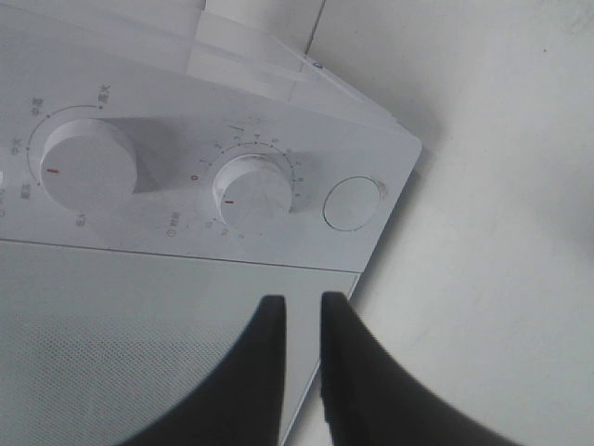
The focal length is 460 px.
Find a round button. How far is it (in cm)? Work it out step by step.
Position in the image: (351, 203)
Endpoints: (338, 230), (364, 177)
Apparent span = √((364 − 338)² + (230 − 177)²) = 59 px
Real span ≈ 3.4 cm
Distance from the camera = focal length × real span ÷ apparent span = 460 × 3.4 ÷ 59 = 26.5 cm
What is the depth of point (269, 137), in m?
0.23
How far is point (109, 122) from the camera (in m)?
0.20
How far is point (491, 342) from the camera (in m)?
0.22
